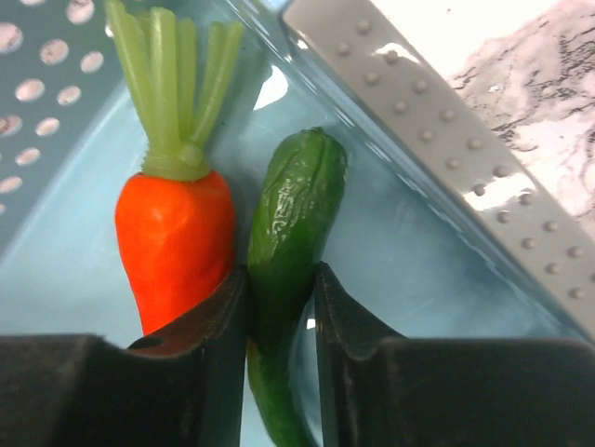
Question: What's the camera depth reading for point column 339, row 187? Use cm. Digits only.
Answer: 12.2

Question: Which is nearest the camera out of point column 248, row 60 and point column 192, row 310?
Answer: point column 192, row 310

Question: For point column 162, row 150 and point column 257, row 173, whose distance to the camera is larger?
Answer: point column 257, row 173

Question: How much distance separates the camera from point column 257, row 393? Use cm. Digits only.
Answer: 14.2

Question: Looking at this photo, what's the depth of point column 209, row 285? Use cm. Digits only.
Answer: 13.0

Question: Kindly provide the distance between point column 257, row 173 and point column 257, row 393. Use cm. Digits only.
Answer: 8.7

